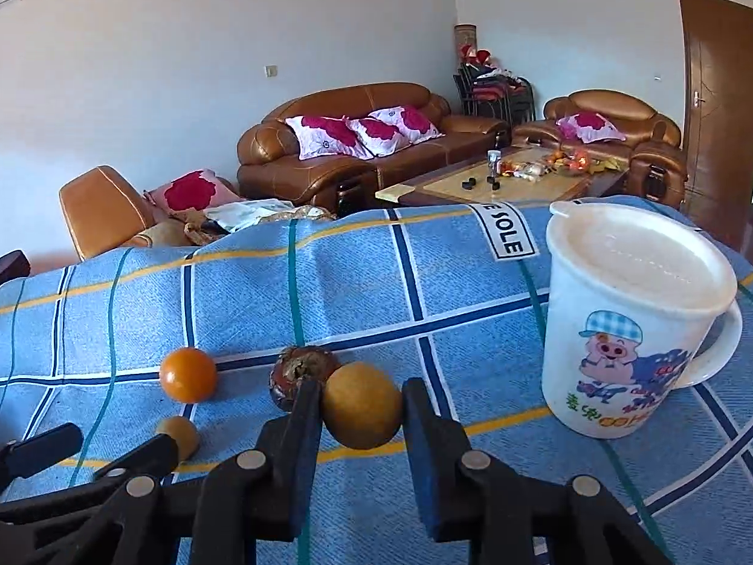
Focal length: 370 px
If the white cartoon mug is pushed straight away from the orange @ (188, 372), which way does the white cartoon mug slide in the image, right or left?
Answer:
right
Loading items starting from the right side of the image, is the brown fruit @ (359, 401) loaded after or before the white cartoon mug?
Answer:
after
From which side should air be blown at the blue checked cloth @ (54, 361) to move it toward the photo's middle, right or left?
Answer:
left
Would the orange @ (188, 372) be left of centre in a horizontally flipped copy of this image?
Answer:
no
If depth is the z coordinate along the optical axis, pointing away from the lens, is the depth of the orange @ (188, 372) higher than that of the white cartoon mug?
Answer:
yes
If the robot turns its camera a little to the left, does the blue checked cloth @ (54, 361) move toward the middle of the view?
Answer:
yes
